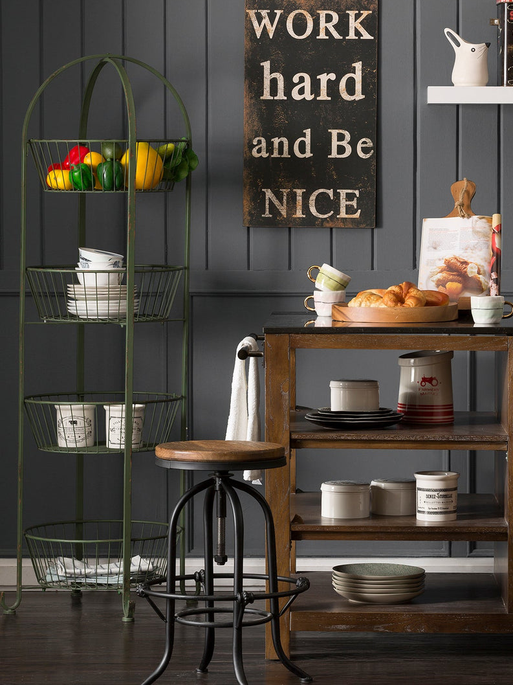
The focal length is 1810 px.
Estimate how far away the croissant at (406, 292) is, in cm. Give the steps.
Edge pixels: (382, 297), (425, 297)
True span ≈ 12.5 cm
Span in the image = 425 - 382 = 43 px
Depth = focal length * true span / span in the image = 1810 * 12.5 / 43 = 526.2 cm
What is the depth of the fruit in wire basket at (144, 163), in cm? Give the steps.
Edge pixels: (136, 143), (159, 182)
True span ≈ 14.8 cm
Span in the image = sqrt((159 - 136)^2 + (182 - 143)^2) = 45 px
Depth = focal length * true span / span in the image = 1810 * 14.8 / 45 = 595.3 cm
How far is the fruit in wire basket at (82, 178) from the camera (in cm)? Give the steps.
Edge pixels: (81, 163), (81, 191)
True span ≈ 9.0 cm
Span in the image = 191 - 163 = 28 px
Depth = focal length * true span / span in the image = 1810 * 9.0 / 28 = 581.8 cm
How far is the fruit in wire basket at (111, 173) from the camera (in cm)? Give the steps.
Edge pixels: (110, 159), (110, 191)
True span ≈ 10.0 cm
Span in the image = 191 - 159 = 32 px
Depth = focal length * true span / span in the image = 1810 * 10.0 / 32 = 565.6 cm
